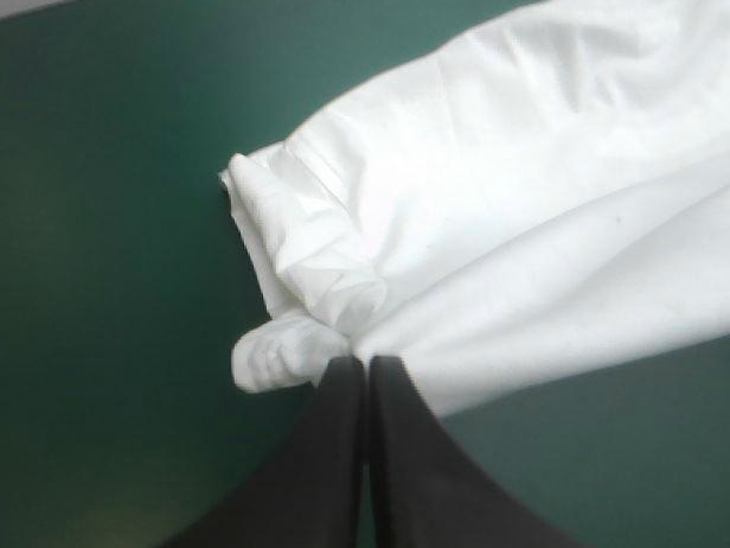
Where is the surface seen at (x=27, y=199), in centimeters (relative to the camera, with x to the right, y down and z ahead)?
(-19.5, -4.3, 34.1)

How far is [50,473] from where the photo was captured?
298 millimetres

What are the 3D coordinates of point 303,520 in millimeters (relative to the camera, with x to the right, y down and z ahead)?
(-7, 27, 66)

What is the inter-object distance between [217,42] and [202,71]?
2.4 centimetres

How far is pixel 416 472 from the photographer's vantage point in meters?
0.077

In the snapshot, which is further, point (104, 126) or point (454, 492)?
point (104, 126)

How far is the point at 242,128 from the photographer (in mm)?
350

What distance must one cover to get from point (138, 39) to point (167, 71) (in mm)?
31

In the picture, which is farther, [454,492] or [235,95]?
[235,95]

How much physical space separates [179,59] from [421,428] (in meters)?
0.338

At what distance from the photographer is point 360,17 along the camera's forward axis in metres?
0.373

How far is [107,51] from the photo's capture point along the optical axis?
1.194 ft

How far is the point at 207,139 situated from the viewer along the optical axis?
347mm

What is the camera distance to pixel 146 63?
14.27 inches

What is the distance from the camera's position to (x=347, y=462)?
8.2cm

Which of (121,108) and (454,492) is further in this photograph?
(121,108)

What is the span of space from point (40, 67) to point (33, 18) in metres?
0.036

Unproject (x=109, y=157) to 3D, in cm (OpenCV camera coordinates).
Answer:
(-15.2, -7.0, 34.9)

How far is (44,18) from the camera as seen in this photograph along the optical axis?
1.209 feet

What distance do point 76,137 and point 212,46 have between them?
10.0cm

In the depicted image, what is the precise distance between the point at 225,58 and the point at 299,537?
353 millimetres
